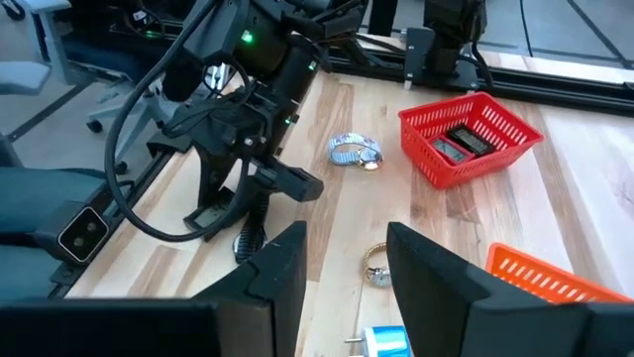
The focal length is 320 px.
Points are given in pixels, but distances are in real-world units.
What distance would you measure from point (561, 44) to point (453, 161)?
3.233 metres

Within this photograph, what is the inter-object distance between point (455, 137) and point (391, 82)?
0.584ft

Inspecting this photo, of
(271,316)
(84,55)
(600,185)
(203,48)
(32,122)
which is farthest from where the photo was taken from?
(32,122)

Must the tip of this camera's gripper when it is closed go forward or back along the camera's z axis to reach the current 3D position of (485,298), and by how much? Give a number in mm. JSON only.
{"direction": "back", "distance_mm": 51}

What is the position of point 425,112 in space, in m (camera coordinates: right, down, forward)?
(0.150, -0.095, 0.448)

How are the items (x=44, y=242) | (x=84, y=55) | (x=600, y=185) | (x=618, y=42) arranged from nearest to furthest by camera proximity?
(x=44, y=242)
(x=600, y=185)
(x=84, y=55)
(x=618, y=42)

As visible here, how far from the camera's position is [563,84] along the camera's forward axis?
574mm

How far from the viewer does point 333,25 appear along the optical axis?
28.5cm

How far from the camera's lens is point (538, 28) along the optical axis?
2.959 m

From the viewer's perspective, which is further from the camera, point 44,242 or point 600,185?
point 600,185

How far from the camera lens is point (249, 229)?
0.340 m

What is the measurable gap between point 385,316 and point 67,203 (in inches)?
12.84

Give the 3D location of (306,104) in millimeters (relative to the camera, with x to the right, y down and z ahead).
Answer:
(-18, -125, 528)

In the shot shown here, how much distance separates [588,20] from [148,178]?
426.8 centimetres

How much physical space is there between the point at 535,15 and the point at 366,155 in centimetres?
379.1

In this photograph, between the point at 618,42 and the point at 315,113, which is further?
the point at 618,42

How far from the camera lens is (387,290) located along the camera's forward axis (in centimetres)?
32.2

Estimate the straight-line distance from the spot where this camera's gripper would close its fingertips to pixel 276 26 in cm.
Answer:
22.6

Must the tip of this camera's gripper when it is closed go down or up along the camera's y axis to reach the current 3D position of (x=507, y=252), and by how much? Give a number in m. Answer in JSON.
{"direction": "down", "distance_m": 0.047}

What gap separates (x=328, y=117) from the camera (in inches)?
19.98

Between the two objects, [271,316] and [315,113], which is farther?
[315,113]

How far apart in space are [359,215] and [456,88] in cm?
32.5

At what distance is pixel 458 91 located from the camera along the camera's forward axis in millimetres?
561

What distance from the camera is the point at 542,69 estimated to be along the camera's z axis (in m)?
0.623

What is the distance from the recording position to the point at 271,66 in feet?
0.934

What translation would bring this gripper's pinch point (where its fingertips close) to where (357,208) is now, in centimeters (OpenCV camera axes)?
(3.7, 1.5, 27.9)

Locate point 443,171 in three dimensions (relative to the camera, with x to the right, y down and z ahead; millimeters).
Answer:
(151, -11, 385)
